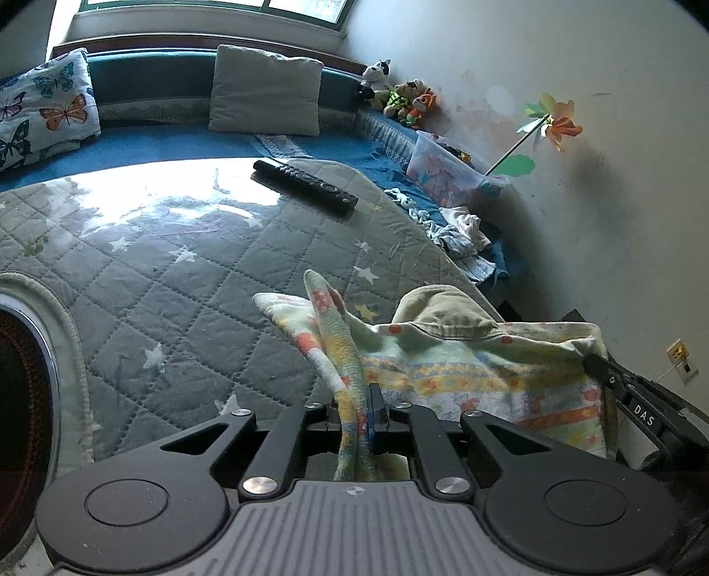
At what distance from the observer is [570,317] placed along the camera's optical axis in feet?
3.845

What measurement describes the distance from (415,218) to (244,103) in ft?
3.413

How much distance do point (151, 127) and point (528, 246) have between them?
1870 millimetres

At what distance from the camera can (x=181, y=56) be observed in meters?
1.050

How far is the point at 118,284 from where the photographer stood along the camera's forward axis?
0.238 metres

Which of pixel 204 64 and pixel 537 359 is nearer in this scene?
pixel 537 359

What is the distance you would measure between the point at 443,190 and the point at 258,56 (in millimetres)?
1150

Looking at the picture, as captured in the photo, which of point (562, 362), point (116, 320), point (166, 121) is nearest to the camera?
point (116, 320)

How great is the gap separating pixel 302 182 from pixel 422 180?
114.9 cm

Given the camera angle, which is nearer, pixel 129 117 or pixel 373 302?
pixel 373 302

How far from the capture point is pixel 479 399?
22.2 cm

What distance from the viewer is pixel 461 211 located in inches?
51.55

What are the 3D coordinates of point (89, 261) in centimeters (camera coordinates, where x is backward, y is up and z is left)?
(-23.9, 4.8, 26.1)

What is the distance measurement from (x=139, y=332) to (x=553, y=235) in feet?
4.959

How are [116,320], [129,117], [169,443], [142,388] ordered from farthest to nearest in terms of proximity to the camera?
[129,117], [116,320], [142,388], [169,443]

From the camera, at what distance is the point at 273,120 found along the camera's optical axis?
1.438 m

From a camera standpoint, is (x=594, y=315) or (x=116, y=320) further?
(x=594, y=315)

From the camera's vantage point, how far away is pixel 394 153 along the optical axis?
64.09 inches

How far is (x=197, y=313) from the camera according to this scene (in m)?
0.256

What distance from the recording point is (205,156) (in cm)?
109.9

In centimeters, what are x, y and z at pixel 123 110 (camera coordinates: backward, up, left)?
(-103.8, 95.1, 111.3)

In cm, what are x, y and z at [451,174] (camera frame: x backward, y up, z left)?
(-131.0, 59.2, -40.8)

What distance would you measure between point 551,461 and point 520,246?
1.557 meters
